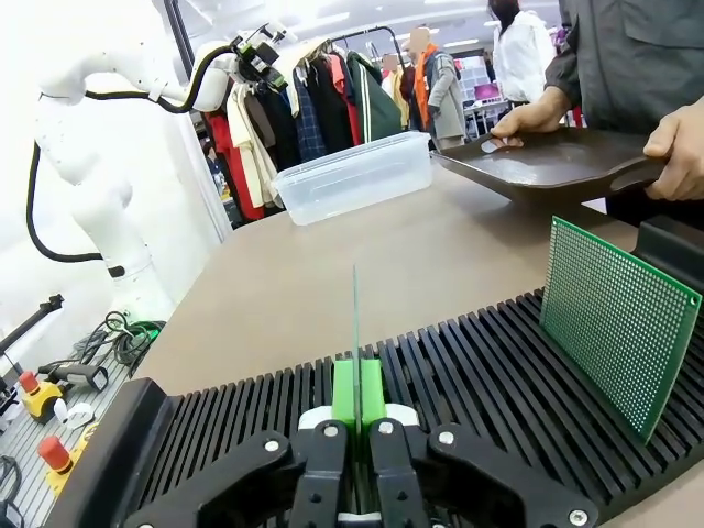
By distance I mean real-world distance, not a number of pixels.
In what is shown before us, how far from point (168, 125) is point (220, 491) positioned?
2.061m

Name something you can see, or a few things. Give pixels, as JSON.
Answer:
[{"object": "tray", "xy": [550, 162]}]

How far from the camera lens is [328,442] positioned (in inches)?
4.49

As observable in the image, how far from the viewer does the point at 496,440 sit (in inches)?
7.06

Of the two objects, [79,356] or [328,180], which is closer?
[328,180]

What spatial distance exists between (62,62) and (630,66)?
41.92 inches

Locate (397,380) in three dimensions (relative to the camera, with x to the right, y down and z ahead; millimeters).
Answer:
(28, 66, 242)

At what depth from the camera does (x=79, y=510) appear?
0.157 meters

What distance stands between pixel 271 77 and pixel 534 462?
2.602 ft

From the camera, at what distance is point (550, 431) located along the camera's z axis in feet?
0.549

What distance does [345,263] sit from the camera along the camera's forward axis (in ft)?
1.695

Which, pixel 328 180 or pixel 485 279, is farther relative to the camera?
pixel 328 180

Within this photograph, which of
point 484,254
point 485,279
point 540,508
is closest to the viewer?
point 540,508

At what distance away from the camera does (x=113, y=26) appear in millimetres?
686

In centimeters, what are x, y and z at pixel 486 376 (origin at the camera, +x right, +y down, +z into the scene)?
(7.8, 5.9, 21.8)

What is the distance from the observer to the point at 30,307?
1.024m

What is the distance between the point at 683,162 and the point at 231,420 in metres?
0.443

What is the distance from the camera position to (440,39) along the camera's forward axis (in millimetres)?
7159
